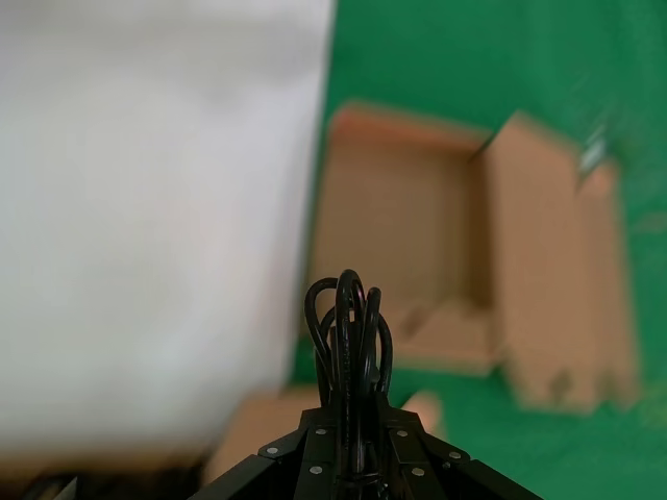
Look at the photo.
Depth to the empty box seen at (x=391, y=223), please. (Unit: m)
0.460 meters.
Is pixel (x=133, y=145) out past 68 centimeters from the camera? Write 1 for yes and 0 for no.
0
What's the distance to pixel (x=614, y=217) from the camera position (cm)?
53.6 centimeters.
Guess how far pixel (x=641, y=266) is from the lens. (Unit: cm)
52.5 centimeters.
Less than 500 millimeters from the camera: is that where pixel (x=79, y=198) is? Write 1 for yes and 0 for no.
1
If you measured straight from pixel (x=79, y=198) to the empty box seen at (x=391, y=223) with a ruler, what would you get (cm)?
31.1 centimeters.
